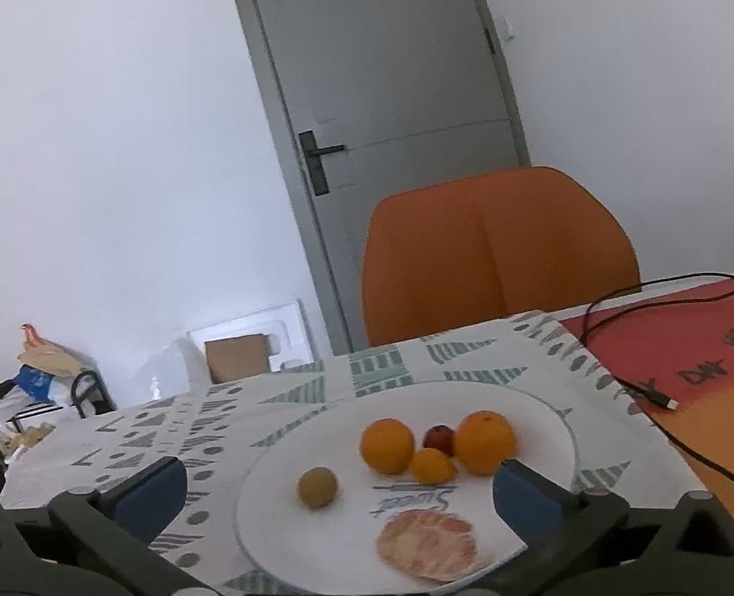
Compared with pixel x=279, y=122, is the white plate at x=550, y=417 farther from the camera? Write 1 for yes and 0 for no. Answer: 0
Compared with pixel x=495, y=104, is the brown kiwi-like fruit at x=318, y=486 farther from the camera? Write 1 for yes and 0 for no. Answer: 0
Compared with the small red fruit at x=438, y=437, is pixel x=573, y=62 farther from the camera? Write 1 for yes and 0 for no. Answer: 1
